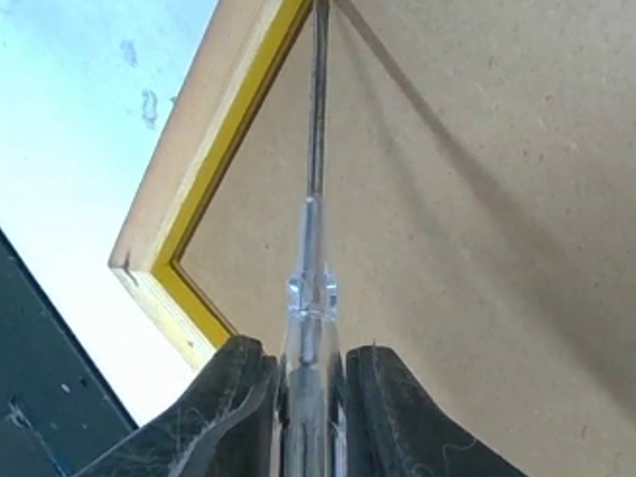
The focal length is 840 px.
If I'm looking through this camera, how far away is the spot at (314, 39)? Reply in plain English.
The distance between the lens and the spot at (314, 39) is 18.6 centimeters.
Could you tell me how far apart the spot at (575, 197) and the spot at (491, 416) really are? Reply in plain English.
The estimated distance from the spot at (491, 416) to the spot at (575, 197) is 5.8 centimeters.
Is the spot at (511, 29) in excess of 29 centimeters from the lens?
No
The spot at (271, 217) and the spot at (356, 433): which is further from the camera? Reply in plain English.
Of the spot at (271, 217) and the spot at (356, 433), the more remote from the camera is the spot at (271, 217).
